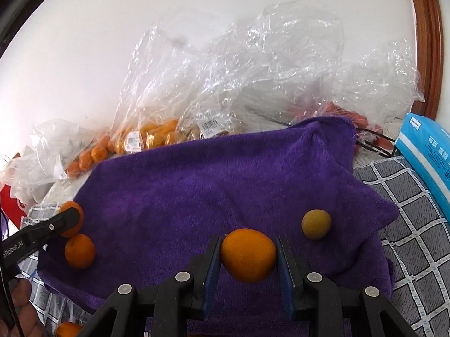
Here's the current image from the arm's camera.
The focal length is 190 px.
Query: In the image, which direction should the orange at <247, 253> be nudged to increase its distance from the smooth yellow-orange fruit at <317, 221>, left or right?
[A] right
[B] left
Result: [B]
Query: If the image is cropped to the columns between its right edge and the orange at <247, 253>'s center, is the smooth yellow-orange fruit at <317, 221>'s center inside the crop?
[A] yes
[B] no
Result: [A]
